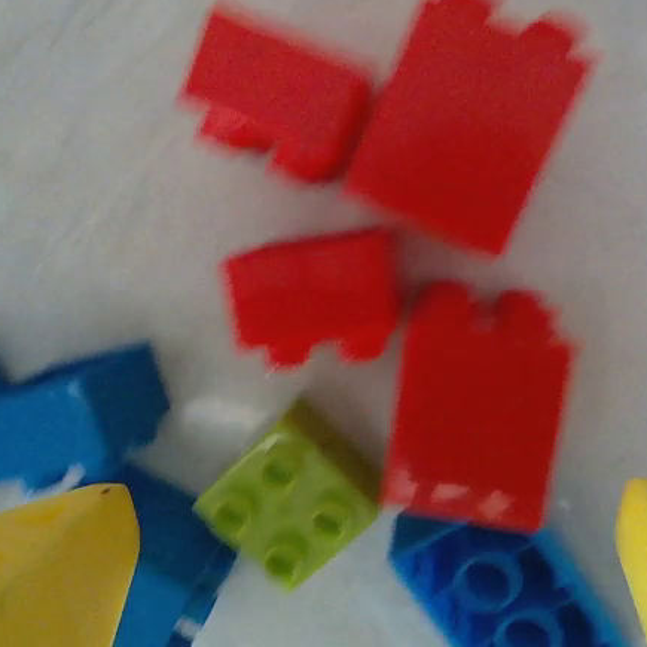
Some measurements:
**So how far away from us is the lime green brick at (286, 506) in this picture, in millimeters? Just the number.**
131

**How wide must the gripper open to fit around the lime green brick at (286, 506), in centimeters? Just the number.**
3.5

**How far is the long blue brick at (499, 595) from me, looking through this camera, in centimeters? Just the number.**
12.7

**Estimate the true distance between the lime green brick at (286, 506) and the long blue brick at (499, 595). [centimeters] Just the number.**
5.1

